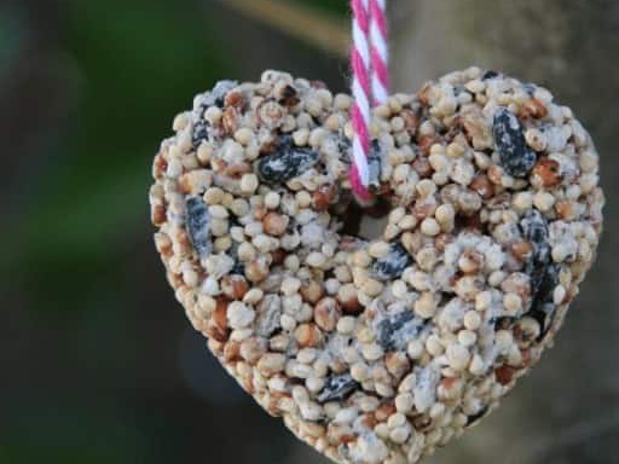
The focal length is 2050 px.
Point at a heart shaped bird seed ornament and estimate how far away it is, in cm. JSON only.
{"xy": [398, 285], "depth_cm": 29.8}
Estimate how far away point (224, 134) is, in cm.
30.2
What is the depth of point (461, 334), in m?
0.292
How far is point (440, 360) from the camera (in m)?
0.293
